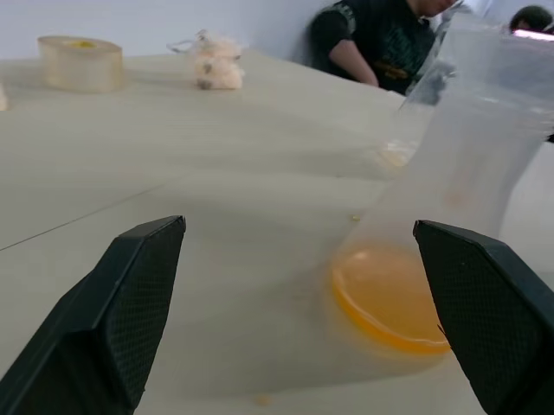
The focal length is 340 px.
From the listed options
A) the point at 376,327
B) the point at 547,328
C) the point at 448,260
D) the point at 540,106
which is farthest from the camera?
the point at 376,327

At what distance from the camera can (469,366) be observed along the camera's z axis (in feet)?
0.243

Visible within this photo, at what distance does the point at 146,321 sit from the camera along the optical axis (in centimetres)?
7.2

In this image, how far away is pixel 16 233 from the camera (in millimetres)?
213

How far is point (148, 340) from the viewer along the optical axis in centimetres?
7.2

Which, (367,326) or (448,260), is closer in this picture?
(448,260)

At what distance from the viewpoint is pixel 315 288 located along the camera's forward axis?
0.215 m

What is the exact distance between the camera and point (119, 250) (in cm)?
7.1

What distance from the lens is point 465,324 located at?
0.250 feet

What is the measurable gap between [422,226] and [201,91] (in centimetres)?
49.6

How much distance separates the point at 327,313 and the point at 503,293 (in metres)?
0.144

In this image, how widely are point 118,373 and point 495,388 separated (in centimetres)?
7.2

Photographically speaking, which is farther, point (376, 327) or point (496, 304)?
point (376, 327)

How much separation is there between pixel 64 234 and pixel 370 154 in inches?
13.52

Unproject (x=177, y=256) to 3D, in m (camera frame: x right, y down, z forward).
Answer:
(-0.027, 0.013, 0.096)

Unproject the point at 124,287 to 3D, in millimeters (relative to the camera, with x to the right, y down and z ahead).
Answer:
(-27, 14, 62)

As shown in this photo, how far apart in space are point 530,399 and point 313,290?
0.156m

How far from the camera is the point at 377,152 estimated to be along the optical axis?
43.9cm

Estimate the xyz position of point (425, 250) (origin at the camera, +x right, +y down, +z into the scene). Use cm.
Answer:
(4.4, 1.1, 9.8)

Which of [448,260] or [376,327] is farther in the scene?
[376,327]

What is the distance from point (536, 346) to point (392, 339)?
14.2 centimetres

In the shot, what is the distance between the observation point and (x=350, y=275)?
8.81 inches

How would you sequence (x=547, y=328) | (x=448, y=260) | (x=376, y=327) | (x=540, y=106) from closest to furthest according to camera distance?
1. (x=547, y=328)
2. (x=448, y=260)
3. (x=540, y=106)
4. (x=376, y=327)
